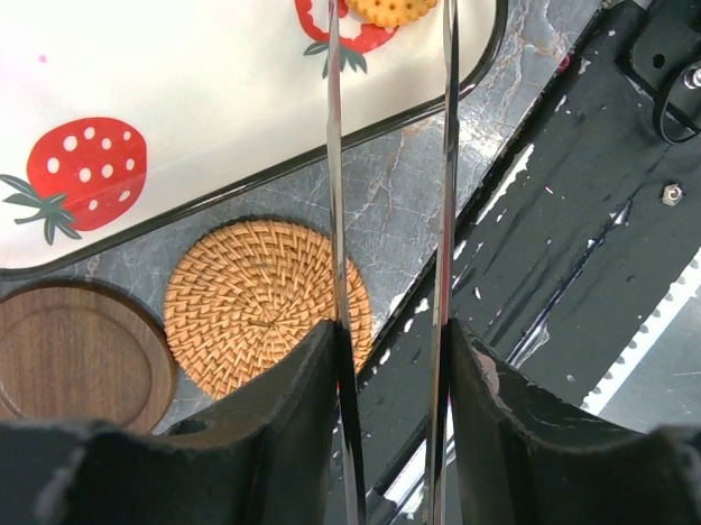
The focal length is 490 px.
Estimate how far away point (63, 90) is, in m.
0.197
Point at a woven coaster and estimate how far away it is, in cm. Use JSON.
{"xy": [250, 296], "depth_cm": 22.7}
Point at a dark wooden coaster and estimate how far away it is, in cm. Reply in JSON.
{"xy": [68, 359], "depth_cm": 22.4}
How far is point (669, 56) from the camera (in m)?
0.223
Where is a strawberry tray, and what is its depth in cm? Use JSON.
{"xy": [105, 107], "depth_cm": 20.1}
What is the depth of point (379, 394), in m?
0.257
